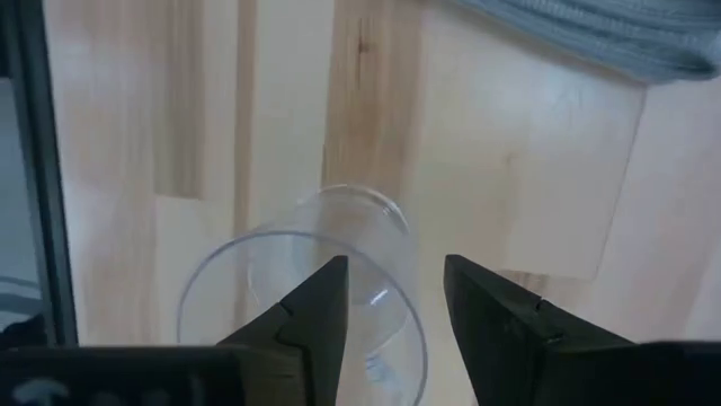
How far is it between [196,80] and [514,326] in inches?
6.66

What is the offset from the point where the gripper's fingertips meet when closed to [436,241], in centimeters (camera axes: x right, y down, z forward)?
(2.5, -0.1, 6.4)

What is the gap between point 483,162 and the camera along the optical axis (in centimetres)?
16.2

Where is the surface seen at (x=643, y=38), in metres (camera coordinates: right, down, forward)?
(0.099, -0.058, 0.127)

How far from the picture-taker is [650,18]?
123 millimetres

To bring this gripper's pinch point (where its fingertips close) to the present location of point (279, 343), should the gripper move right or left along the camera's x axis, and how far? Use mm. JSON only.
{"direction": "left", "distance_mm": 23}

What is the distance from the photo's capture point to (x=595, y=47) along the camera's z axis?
5.32 inches

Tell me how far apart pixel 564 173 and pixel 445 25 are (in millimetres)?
81

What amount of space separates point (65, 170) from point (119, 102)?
0.169 ft

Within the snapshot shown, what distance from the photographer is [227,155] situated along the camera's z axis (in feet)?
0.583

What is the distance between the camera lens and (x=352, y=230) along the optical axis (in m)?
0.176

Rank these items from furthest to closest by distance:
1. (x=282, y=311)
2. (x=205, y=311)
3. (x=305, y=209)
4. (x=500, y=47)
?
(x=205, y=311) > (x=305, y=209) > (x=500, y=47) > (x=282, y=311)

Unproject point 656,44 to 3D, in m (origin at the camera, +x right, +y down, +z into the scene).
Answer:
(0.103, -0.056, 0.126)

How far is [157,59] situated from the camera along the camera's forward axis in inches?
6.76

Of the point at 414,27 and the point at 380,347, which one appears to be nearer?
the point at 414,27

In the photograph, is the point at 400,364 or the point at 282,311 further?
the point at 400,364

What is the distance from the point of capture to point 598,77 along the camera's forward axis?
0.487 ft

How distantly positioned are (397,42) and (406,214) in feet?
0.250

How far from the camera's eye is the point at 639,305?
0.549 feet

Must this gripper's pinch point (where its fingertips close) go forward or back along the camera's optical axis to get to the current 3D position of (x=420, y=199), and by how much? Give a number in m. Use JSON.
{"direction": "forward", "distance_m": 0.061}

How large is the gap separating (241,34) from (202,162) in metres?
0.064

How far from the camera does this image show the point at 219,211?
18.5cm

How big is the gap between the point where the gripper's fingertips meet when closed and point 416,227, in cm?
6.6

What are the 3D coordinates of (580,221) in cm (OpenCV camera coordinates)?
(9.8, 0.8, 16.3)

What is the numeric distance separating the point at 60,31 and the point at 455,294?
21.7 cm

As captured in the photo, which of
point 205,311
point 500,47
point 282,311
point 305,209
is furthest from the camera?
point 205,311

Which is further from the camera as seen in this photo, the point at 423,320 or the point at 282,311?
the point at 423,320
